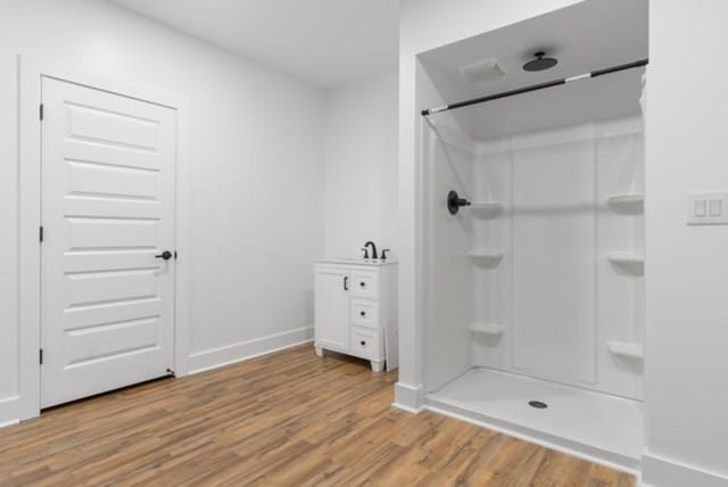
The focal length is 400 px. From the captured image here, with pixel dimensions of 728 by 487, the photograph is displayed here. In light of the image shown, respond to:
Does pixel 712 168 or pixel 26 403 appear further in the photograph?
pixel 26 403

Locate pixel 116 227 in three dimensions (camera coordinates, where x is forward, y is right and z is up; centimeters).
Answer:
(275, -170, 11)

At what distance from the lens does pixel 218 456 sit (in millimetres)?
1957

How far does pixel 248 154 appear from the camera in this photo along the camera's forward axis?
3594 mm

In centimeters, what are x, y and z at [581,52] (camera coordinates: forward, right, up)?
(242, 132, 115)

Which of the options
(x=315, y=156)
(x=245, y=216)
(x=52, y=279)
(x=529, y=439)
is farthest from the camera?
(x=315, y=156)

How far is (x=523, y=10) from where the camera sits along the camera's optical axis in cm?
206

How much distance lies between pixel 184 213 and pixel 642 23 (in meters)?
3.16

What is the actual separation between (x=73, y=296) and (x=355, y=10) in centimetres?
269

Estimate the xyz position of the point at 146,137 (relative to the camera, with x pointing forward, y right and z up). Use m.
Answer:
(2.89, -1.57, 0.77)

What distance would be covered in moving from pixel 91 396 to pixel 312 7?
303 cm

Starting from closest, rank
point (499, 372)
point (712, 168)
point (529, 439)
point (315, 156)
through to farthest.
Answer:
point (712, 168) < point (529, 439) < point (499, 372) < point (315, 156)

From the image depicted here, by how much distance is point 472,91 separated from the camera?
3.00 metres

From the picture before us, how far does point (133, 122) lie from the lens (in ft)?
9.29

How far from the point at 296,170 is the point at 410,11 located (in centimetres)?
194

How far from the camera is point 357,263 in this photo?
3.39 metres

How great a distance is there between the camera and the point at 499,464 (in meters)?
1.88

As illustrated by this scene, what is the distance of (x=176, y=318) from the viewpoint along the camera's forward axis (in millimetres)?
3088

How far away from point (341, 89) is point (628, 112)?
2666mm

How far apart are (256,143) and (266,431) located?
8.08ft

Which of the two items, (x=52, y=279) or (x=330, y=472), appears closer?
(x=330, y=472)

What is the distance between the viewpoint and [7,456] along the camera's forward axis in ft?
6.41

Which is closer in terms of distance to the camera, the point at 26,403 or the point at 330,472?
the point at 330,472
